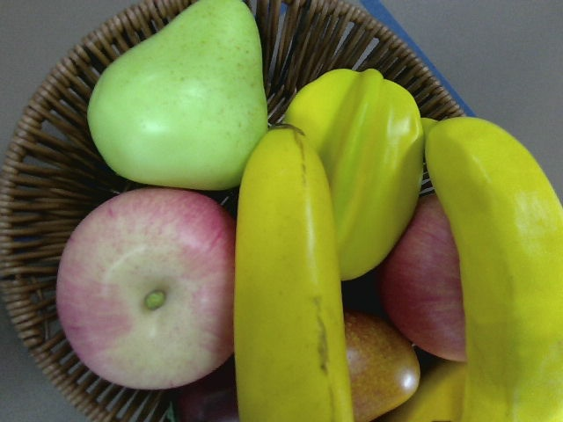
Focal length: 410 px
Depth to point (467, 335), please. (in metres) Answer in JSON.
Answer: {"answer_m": 0.142}
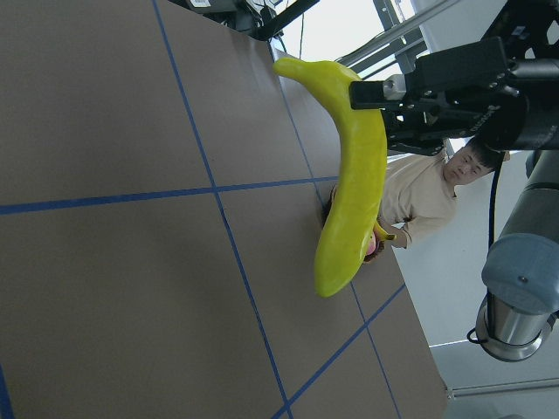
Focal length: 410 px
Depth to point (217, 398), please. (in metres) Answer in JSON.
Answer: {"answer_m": 0.591}
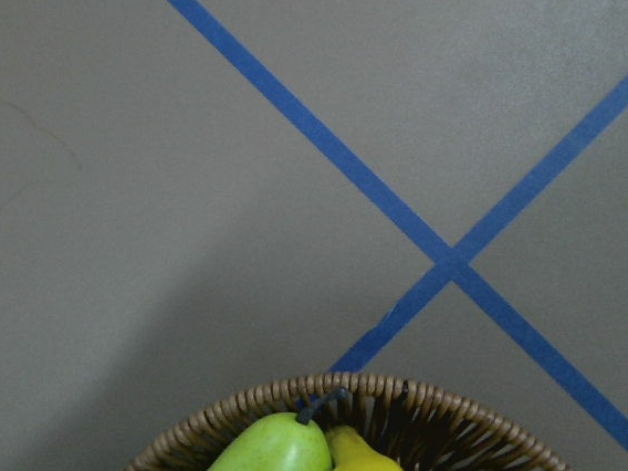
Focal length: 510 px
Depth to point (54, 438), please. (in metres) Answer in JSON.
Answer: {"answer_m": 0.234}
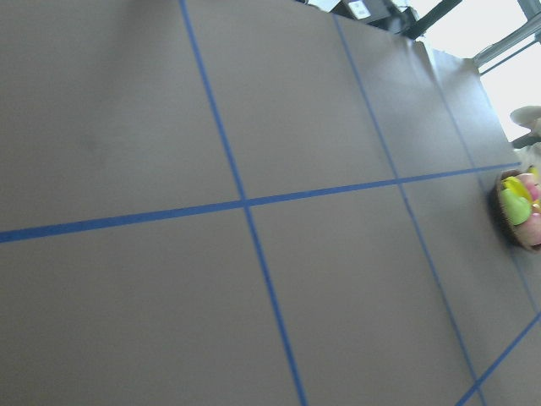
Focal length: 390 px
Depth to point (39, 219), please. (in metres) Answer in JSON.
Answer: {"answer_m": 0.364}
